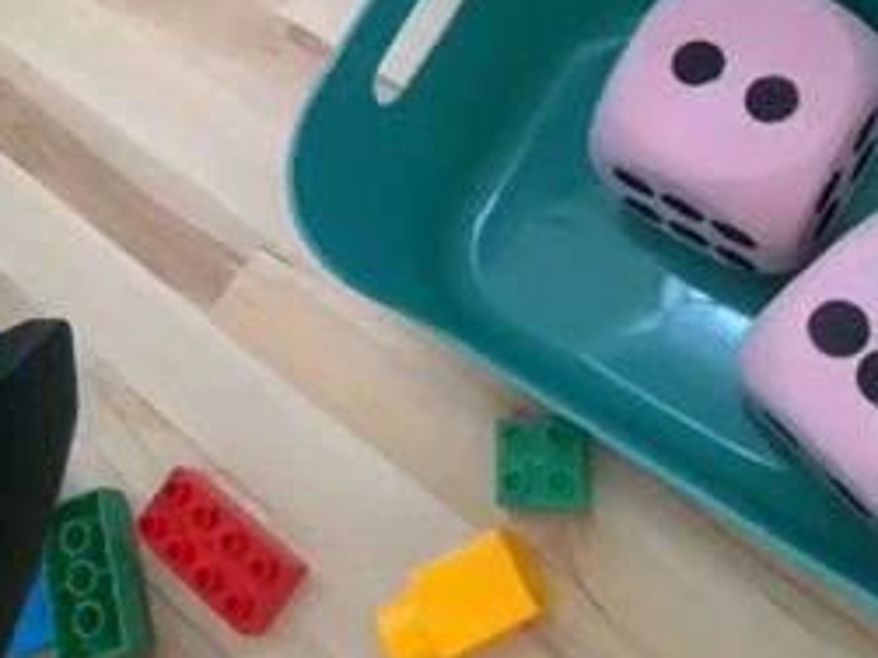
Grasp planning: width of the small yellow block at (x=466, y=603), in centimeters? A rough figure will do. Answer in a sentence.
The small yellow block at (x=466, y=603) measures 3 centimeters across.

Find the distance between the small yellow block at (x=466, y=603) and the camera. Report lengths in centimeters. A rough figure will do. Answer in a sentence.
Measured from the camera, the small yellow block at (x=466, y=603) is 39 centimeters away.

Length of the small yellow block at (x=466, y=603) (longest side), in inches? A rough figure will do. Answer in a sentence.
The estimate for the length of the small yellow block at (x=466, y=603) is 2 inches.

